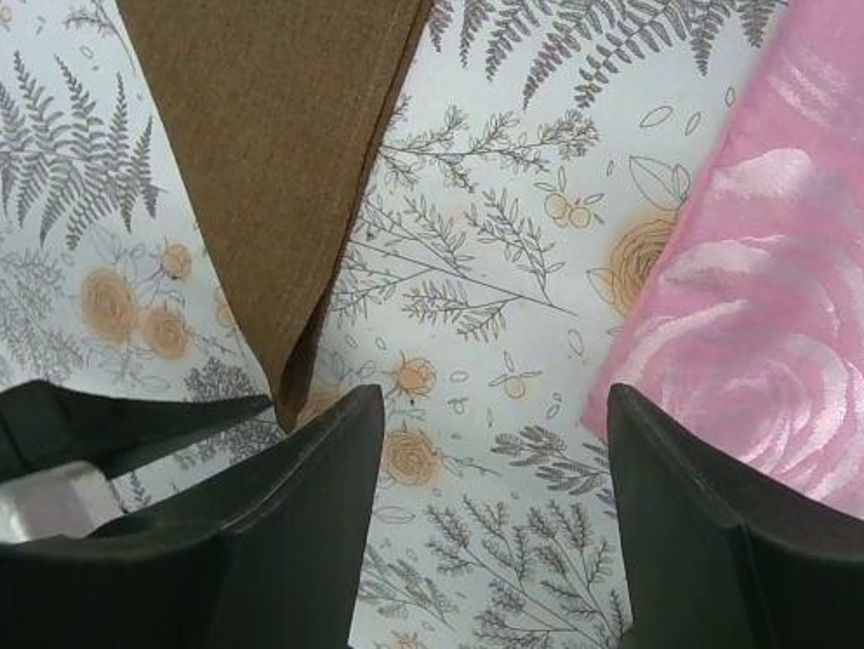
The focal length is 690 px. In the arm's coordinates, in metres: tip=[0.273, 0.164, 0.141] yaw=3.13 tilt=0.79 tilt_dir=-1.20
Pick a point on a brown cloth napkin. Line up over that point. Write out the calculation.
Brown cloth napkin: at (273, 4)
Spot straight below the gripper: (614, 314)
Gap right in the picture ≈ -0.148 m
Gap up in the picture ≈ 0.128 m
Picture right, in the arm's axes = (cos(yaw), sin(yaw)) = (cos(3.13), sin(3.13)) = (-1.000, 0.012)
Picture up, in the arm's axes = (-sin(yaw), cos(yaw)) = (-0.012, -1.000)
Move = gap right × picture right + gap up × picture up = -0.148 × (-1.000, 0.012) + 0.128 × (-0.012, -1.000) = (0.146, -0.130) m
Target = tip + move = (0.273, 0.164) + (0.146, -0.130) = (0.419, 0.034) m
Distance to move = √(0.146² + (-0.130)²) = 0.195 m
Lined up before moving (within 0.02 m)? 0.195 ≥ 0.02, so no
